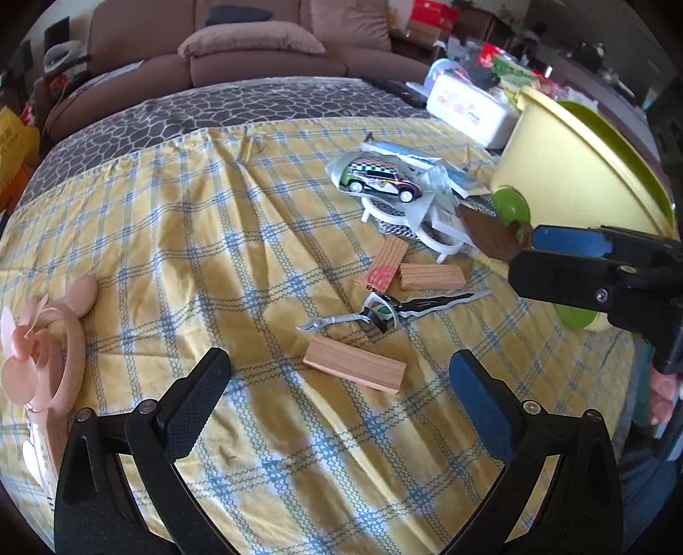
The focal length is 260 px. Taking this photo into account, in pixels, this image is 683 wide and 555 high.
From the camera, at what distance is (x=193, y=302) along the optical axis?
0.129m

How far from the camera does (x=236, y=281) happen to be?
14.8 centimetres

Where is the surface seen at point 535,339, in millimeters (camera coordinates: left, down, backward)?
(-161, 52, -168)

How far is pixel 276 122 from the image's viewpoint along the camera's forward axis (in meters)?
0.281

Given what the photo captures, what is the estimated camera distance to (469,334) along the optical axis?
160 mm

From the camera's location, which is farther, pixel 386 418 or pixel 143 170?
pixel 143 170

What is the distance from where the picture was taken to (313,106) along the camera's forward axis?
0.341 m

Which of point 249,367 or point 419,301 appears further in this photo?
point 419,301

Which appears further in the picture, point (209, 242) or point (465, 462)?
point (209, 242)

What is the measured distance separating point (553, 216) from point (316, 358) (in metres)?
0.231

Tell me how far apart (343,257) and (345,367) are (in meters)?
0.078

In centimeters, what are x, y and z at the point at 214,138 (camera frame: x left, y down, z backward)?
(13.2, -14.6, -23.1)

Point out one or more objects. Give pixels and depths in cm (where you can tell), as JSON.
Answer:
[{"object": "toy car", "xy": [381, 182], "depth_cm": 18.1}, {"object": "toy dagger", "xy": [393, 308], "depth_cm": 15.2}, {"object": "yellow bowl", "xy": [568, 158]}]

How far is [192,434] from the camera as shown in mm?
66

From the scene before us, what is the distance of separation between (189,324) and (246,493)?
0.299 ft

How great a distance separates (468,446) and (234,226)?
0.202 m

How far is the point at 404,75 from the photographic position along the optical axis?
100.5 cm

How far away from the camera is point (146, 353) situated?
0.360 ft
